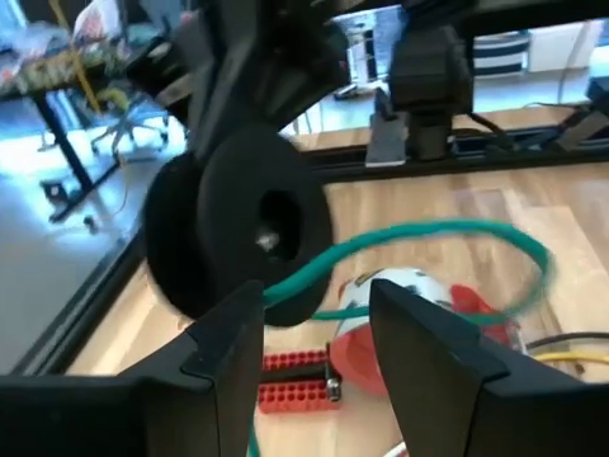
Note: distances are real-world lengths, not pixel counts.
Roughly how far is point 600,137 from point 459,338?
574mm

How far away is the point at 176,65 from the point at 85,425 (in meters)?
0.224

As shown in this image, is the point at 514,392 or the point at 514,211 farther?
the point at 514,211

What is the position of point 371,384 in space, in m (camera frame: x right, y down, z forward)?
(0.048, 0.113, 0.300)

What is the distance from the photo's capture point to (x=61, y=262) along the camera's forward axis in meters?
2.148

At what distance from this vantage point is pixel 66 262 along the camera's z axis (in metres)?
2.136

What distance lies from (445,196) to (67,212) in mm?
2739

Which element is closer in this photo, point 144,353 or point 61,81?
point 144,353

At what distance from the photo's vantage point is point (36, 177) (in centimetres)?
322.3

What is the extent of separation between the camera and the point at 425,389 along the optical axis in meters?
0.075

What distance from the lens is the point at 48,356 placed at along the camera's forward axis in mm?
387

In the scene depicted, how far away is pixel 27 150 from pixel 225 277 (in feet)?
14.938

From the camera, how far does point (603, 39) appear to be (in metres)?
2.730

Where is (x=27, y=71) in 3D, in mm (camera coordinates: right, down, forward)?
(-1397, -791, 1956)

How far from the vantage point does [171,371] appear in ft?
0.194

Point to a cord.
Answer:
(288, 290)

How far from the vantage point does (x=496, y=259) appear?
0.412m
